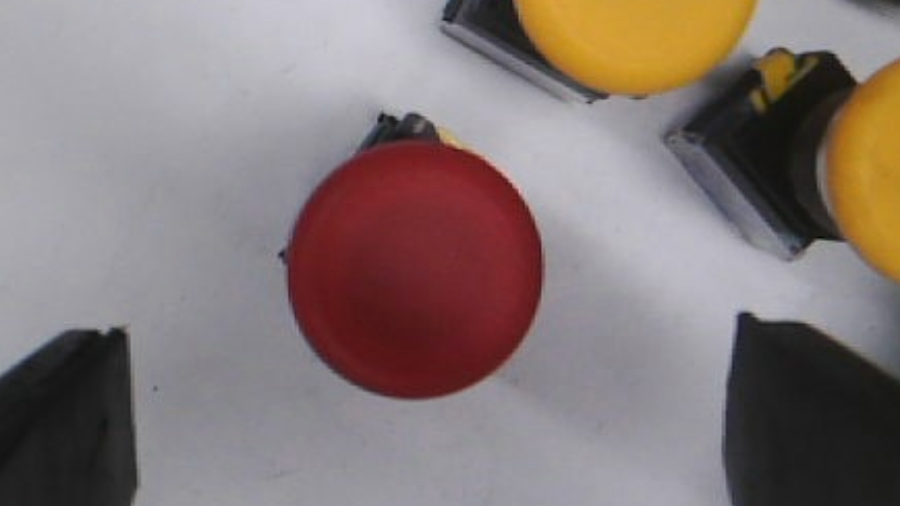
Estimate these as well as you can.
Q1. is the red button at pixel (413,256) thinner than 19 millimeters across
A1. No

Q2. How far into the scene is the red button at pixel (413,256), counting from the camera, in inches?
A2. ~5.9 inches

